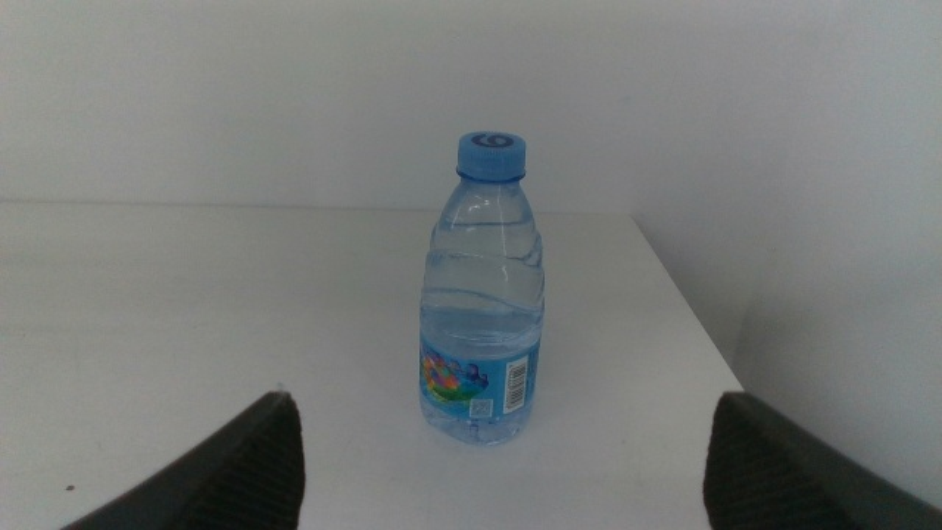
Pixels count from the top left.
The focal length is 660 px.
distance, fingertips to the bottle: 8.1 inches
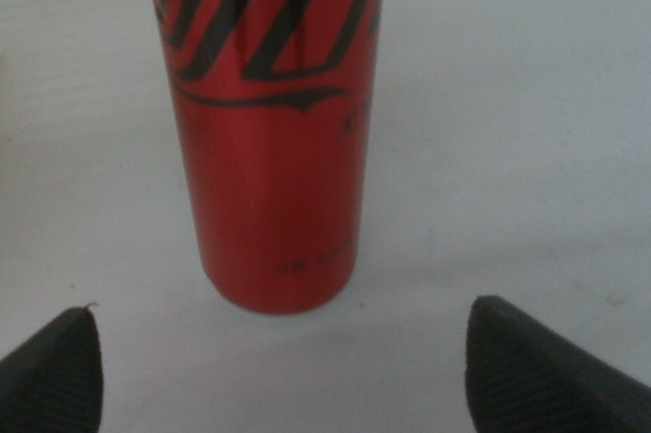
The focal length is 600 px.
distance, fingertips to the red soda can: 2.6 inches
